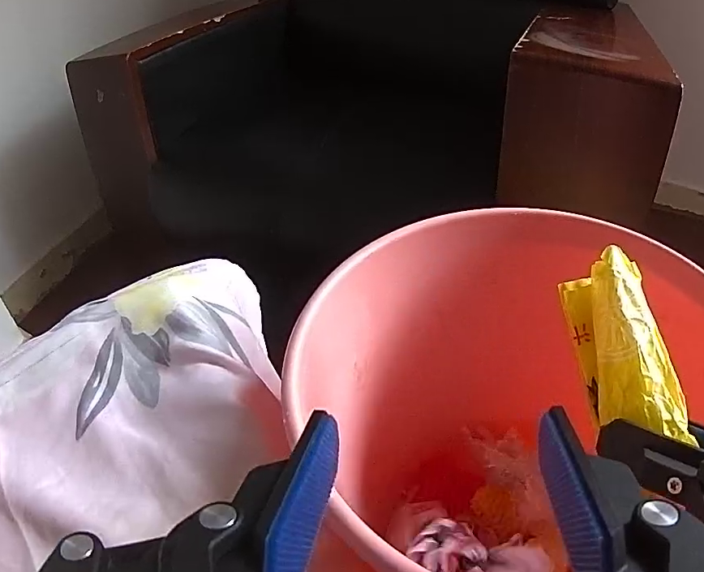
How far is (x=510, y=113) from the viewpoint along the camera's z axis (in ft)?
1.565

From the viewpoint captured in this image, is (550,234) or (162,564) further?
(550,234)

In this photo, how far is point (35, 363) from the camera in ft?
0.808

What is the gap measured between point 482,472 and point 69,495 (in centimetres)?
27.6

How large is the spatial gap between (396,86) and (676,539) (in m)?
0.991

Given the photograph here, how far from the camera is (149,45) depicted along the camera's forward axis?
26.44 inches

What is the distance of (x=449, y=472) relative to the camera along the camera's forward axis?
1.180 ft

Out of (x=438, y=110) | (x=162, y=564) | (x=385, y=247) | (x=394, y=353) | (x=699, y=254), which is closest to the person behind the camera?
(x=162, y=564)

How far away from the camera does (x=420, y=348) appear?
11.93 inches

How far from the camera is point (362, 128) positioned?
788mm

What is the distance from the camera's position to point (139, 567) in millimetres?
71

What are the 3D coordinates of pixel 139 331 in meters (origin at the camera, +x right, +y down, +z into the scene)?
(-0.119, 0.024, 0.258)

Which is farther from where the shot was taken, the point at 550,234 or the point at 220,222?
the point at 220,222

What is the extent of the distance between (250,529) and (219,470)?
134 millimetres

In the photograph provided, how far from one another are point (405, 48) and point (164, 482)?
0.915 meters

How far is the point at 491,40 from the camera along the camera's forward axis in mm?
833

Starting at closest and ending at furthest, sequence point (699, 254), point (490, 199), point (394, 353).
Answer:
point (394, 353), point (490, 199), point (699, 254)

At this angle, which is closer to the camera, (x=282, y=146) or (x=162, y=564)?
(x=162, y=564)

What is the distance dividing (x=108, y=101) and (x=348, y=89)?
1.522 ft

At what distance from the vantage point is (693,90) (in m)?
0.927

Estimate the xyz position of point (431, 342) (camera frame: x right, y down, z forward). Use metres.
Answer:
(0.048, 0.035, 0.304)

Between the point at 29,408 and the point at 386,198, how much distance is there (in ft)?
1.618

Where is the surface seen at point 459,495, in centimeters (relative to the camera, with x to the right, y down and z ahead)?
(7.7, 16.0, 35.0)
